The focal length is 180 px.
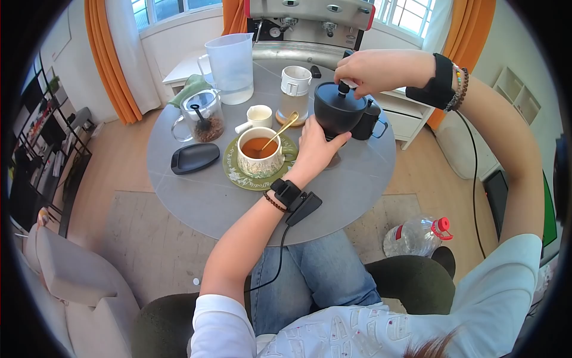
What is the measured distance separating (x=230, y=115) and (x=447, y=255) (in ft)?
3.898

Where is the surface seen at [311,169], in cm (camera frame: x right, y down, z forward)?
(3.7, -1.8, 29.0)

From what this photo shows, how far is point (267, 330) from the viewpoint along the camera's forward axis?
342mm

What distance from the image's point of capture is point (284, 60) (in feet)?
2.311

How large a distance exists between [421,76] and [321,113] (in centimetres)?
18.5

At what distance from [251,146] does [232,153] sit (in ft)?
0.161

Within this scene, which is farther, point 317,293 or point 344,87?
point 317,293

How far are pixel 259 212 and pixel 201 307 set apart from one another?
17.5 centimetres

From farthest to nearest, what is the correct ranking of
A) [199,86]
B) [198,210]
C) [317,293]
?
[199,86] > [317,293] > [198,210]

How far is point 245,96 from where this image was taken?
506 mm

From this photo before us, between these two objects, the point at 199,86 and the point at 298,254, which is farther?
the point at 199,86

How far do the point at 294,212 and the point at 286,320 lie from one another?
0.914 ft

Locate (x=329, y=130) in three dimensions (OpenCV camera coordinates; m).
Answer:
(0.073, -0.089, 0.316)

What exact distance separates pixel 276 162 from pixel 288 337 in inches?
12.48

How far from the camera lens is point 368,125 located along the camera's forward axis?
0.431 m

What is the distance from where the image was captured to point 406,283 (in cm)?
34.7

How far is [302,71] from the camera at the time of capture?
377mm

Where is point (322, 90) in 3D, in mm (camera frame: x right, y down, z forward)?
(57, -150, 279)

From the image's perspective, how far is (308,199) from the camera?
311 mm

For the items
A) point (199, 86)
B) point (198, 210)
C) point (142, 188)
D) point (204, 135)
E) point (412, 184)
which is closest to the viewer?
point (198, 210)

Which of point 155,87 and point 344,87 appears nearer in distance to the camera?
point 344,87

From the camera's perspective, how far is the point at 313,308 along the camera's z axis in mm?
380

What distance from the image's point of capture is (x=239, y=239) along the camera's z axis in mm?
258
